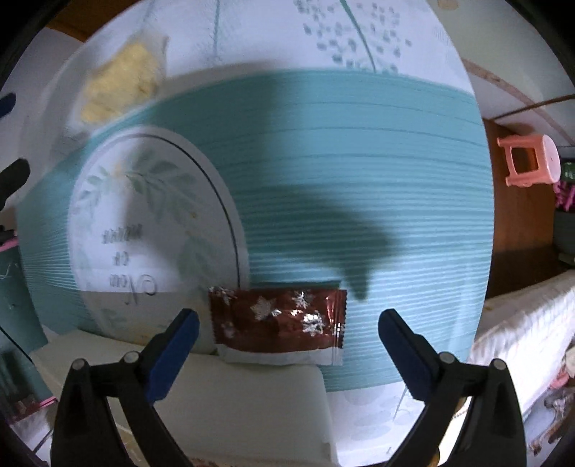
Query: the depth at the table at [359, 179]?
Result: The camera is 11.4 cm from the table at [359, 179].
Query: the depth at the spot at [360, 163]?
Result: The camera is 11.2 cm from the spot at [360, 163].
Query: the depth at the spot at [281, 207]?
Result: The camera is 12.0 cm from the spot at [281, 207].
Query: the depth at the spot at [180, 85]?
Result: The camera is 10.6 cm from the spot at [180, 85].
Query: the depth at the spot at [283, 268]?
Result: The camera is 12.7 cm from the spot at [283, 268].
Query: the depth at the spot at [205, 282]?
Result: The camera is 13.3 cm from the spot at [205, 282].
